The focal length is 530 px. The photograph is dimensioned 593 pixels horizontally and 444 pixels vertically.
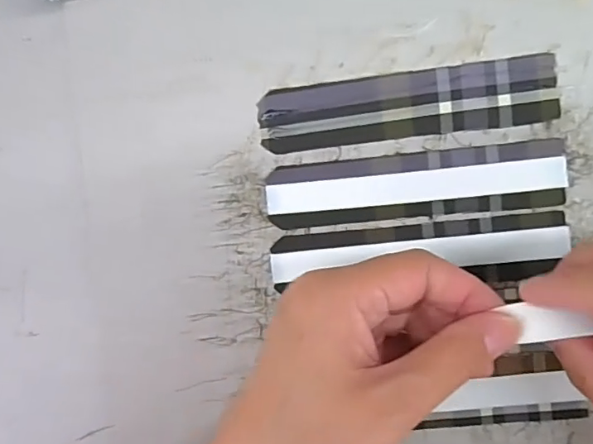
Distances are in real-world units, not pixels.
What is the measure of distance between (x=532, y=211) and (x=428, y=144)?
0.196 ft

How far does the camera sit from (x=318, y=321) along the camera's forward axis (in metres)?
0.173

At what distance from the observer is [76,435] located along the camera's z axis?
279mm

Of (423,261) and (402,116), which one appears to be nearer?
(423,261)

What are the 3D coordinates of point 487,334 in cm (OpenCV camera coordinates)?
(6.7, 4.0, 18.4)

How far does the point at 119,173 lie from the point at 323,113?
0.361ft

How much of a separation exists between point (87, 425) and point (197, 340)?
0.258ft

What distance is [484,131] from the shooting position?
257 mm

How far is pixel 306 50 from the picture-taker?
26.8 cm

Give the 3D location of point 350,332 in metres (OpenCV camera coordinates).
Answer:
(0.018, 0.038, 0.175)

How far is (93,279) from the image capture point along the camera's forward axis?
281 millimetres

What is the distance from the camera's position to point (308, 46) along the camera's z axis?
0.268m

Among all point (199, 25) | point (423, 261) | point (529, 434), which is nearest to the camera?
point (423, 261)

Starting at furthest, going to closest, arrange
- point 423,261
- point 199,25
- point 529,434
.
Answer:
point 199,25 → point 529,434 → point 423,261

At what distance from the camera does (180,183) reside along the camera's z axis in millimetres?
275

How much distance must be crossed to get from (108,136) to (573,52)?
23.2cm

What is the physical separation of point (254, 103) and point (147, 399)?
16.5 centimetres

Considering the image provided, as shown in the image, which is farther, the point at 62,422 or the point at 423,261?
the point at 62,422

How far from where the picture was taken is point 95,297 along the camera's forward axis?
0.922 feet

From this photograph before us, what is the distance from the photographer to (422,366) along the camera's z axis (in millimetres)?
174

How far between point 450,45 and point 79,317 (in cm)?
23.7

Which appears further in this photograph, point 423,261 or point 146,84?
point 146,84

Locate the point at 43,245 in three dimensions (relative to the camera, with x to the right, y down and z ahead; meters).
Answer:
(-0.137, 0.014, 0.283)
